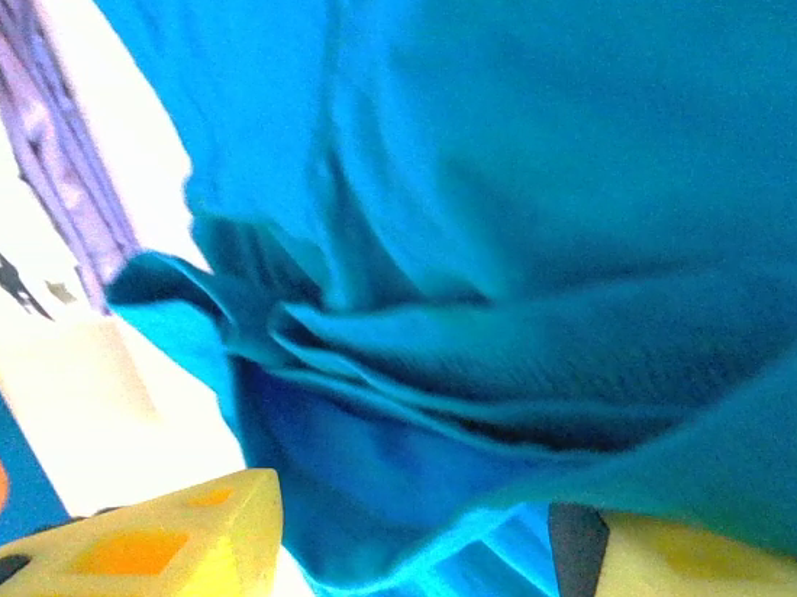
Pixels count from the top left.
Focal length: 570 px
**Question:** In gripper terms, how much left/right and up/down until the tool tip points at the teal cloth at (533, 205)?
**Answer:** right 0.7 inches, up 1.8 inches

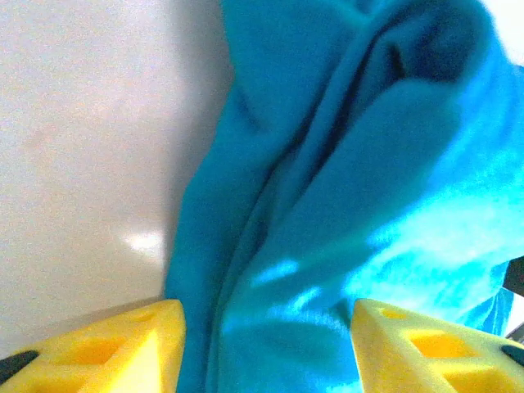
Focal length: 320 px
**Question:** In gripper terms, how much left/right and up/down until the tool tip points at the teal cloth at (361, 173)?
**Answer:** right 0.9 inches, up 1.6 inches

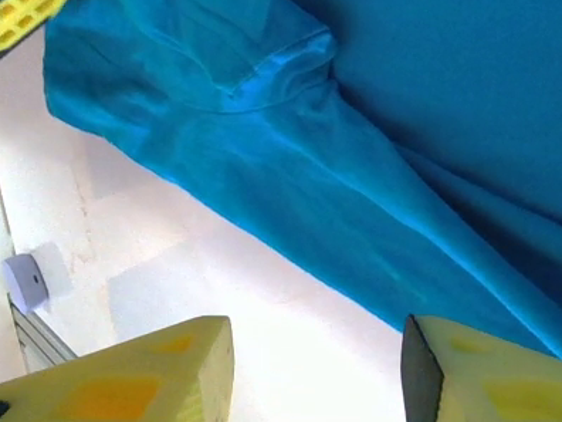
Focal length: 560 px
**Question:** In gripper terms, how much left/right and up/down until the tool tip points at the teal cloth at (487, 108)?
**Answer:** right 2.1 inches, up 0.1 inches

